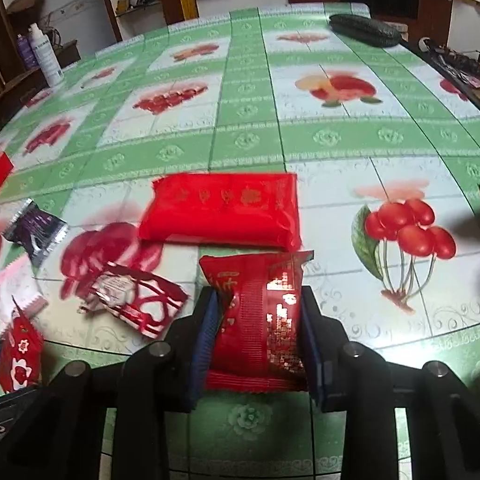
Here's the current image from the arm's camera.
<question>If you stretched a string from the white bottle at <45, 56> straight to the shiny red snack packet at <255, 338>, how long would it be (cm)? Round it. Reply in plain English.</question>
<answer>The direct distance between the white bottle at <45, 56> and the shiny red snack packet at <255, 338> works out to 73 cm.</answer>
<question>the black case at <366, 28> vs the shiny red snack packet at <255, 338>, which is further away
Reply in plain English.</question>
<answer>Between the black case at <366, 28> and the shiny red snack packet at <255, 338>, the greater distance from the camera belongs to the black case.</answer>
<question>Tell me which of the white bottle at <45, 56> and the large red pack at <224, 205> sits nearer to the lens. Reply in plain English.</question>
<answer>Between the large red pack at <224, 205> and the white bottle at <45, 56>, the nearer to the camera turns out to be the large red pack.</answer>
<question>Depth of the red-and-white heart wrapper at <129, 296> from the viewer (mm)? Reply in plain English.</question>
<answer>The red-and-white heart wrapper at <129, 296> sits 132 mm from the camera.</answer>
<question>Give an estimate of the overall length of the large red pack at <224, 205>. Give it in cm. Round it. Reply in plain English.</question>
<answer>The actual length of the large red pack at <224, 205> is close to 10 cm.</answer>
